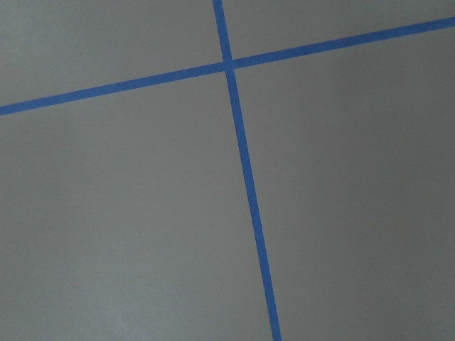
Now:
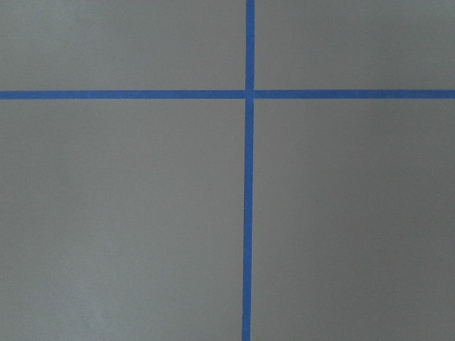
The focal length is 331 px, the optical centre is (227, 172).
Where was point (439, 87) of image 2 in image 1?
[424, 19]
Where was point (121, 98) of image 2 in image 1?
[97, 95]
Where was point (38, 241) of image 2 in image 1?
[44, 257]
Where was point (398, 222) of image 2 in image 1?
[406, 168]
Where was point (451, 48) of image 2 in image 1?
out of view
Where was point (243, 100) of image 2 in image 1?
[223, 73]
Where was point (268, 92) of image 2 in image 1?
[247, 59]
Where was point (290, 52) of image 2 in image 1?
[262, 12]
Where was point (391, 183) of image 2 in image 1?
[391, 129]
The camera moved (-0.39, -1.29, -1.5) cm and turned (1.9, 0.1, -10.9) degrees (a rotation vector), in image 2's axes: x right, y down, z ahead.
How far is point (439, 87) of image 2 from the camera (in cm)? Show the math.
Match in image 1: (424, 19)
Lens distortion: small
With the camera's turn undone = (424, 19) rotated by (-1.9, -0.1, 10.9) degrees = (445, 71)
Disparity in y = 71 - 87 = -16 px
Pixels from centre = 71 - 172 = -101 px
Depth = (focal length * move down - pixels from centre * move ahead) / disparity = (331 * (-1.29) - (-101) * (-1.5)) / (-16) = (-426.99 - 151.5) / (-16) = -578.49 / (-16) = 36.2 cm
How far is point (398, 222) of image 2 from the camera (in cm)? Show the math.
Match in image 1: (406, 168)
Lens distortion: small
With the camera's turn undone = (406, 168) rotated by (-1.9, -0.1, 10.9) degrees = (402, 213)
Disparity in y = 213 - 222 = -9 px, too small to triangulate
Depth ≈ 37.3 cm
